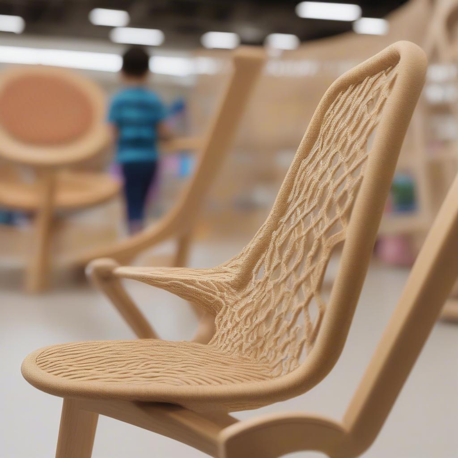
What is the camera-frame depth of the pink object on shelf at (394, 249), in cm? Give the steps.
Edges: (375, 251), (413, 251)
Physical size parallel to the image plane ≈ 18.1 cm
Apparent size = 413 − 375 = 38 px
Focal length ≈ 600 px
Distance from the camera = focal length × physical size / apparent size = 600 × 18.1 / 38 = 285.8 cm
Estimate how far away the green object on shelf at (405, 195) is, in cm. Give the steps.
Edges: (401, 173), (405, 213)
Physical size parallel to the image plane ≈ 18.2 cm
Apparent size = √((405 − 401)² + (213 − 173)²) = 40 px
Distance from the camera = focal length × physical size / apparent size = 600 × 18.2 / 40 = 273.0 cm
